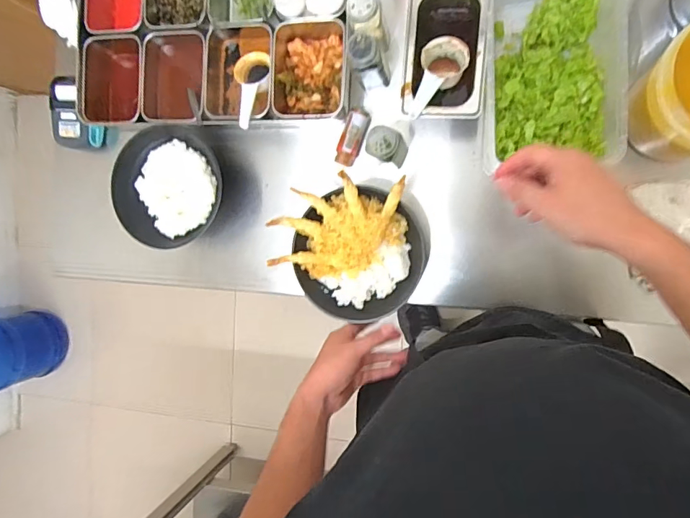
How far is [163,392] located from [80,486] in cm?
57.9

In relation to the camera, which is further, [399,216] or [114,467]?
[114,467]

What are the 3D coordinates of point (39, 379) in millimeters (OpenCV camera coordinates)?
(-1029, 405, 1548)

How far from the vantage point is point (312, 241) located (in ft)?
2.016

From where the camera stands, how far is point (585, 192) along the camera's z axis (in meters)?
0.375

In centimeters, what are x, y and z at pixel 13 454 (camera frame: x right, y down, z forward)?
(-117.7, 69.7, 163.5)

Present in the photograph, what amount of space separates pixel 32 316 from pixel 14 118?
26.38 inches

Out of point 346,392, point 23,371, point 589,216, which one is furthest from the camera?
point 23,371

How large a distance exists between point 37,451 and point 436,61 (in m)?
1.875

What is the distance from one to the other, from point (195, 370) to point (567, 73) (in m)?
1.375

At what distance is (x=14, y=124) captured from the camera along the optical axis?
1.533m

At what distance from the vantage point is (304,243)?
626mm

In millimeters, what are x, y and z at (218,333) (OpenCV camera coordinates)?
(-424, 251, 1523)

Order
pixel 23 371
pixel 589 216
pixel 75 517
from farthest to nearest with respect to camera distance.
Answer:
pixel 75 517 > pixel 23 371 > pixel 589 216

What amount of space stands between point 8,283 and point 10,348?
0.238 m

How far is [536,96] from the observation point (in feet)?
1.875

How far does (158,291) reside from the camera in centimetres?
140.1

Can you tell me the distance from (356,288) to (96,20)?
0.563 metres

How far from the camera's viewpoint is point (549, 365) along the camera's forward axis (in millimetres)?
348

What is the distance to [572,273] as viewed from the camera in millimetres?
773

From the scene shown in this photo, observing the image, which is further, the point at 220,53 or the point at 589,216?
the point at 220,53

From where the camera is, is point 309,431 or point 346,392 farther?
point 346,392

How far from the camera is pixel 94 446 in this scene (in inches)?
66.16
